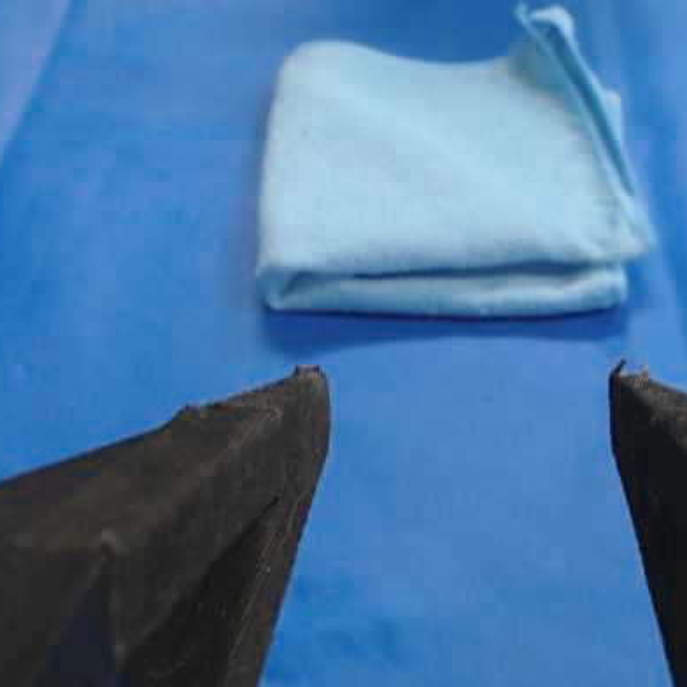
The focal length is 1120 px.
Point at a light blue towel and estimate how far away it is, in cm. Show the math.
Location: (437, 181)
Opposite edges: (263, 162), (626, 162)
Size in the image = 626 − 263 = 363 px
True size ≈ 14.8 cm
Distance from the camera = focal length × true size / size in the image = 1120 × 14.8 / 363 = 45.7 cm
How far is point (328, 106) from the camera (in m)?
0.484
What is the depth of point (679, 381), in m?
0.389
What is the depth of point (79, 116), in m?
0.503
